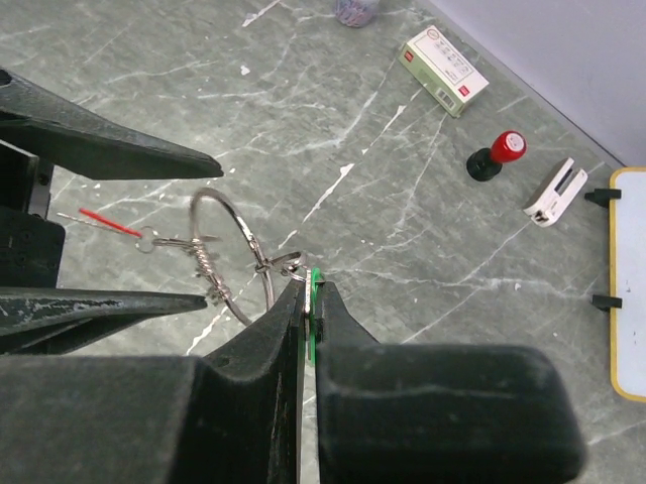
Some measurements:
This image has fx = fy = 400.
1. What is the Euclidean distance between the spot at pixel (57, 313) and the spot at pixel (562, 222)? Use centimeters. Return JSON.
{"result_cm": 57.8}
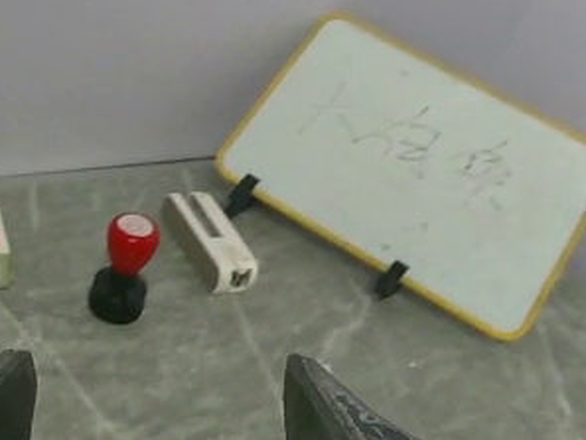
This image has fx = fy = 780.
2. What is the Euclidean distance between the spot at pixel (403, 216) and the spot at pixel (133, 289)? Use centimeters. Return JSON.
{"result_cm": 25.8}
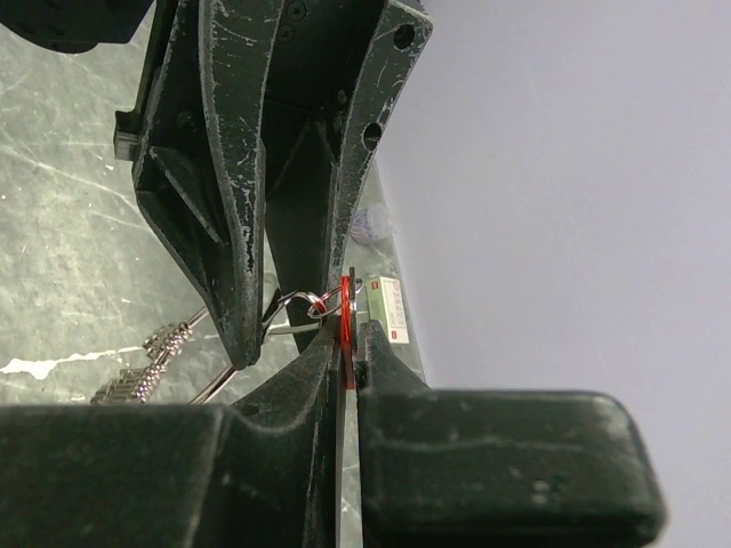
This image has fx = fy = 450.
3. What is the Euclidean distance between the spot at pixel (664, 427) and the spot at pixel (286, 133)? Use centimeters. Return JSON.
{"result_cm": 68.2}
